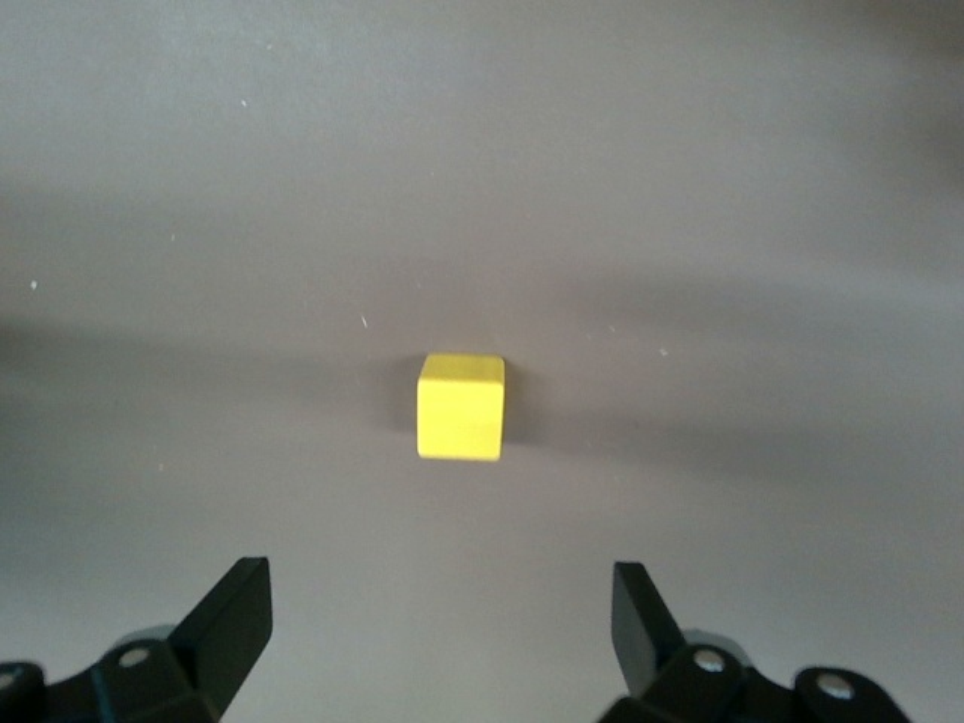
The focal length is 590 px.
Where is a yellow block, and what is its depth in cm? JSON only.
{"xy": [460, 384], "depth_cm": 33.2}
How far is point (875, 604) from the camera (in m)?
0.42
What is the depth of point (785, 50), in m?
0.31
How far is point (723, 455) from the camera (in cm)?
39.1
